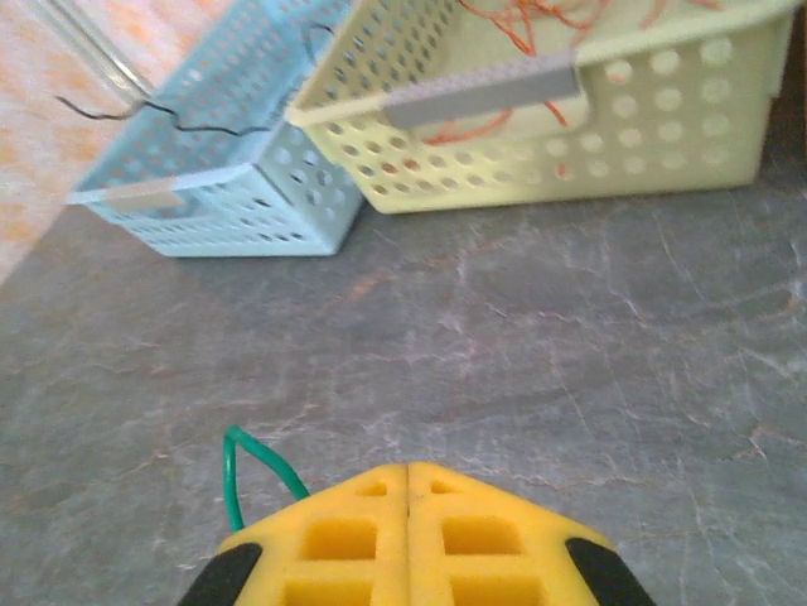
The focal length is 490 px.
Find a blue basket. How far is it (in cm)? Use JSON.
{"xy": [197, 195], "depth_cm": 27.4}
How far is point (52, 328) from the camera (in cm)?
44.1
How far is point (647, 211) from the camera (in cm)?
21.9
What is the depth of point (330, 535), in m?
0.072
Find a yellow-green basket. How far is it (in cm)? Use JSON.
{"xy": [662, 104], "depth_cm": 17.6}
